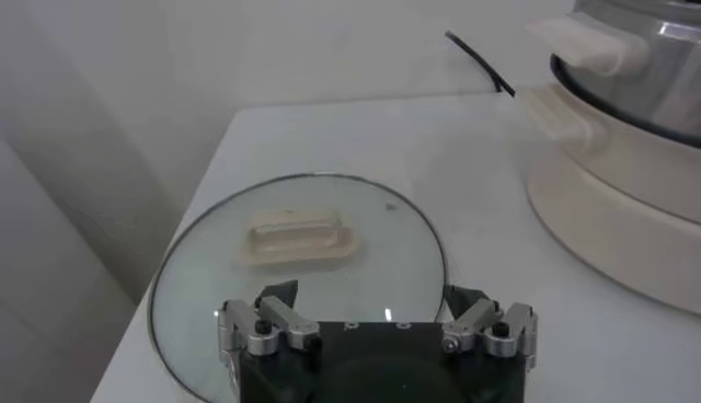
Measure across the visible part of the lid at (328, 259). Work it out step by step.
Actual span ≈ 27.8 cm
Edge pixels: (151, 332), (426, 219)
Span in pixels = √((426 - 151)² + (332 - 219)²) = 297 px
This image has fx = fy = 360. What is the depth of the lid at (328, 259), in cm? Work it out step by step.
Distance = focal length · actual span / span in pixels = 360 · 27.8 / 297 = 33.7 cm
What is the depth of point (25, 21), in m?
0.50
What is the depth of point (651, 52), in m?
0.22
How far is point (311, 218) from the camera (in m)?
0.31
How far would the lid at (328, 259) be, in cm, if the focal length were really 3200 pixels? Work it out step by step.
Distance = focal length · actual span / span in pixels = 3200 · 27.8 / 297 = 299.5 cm
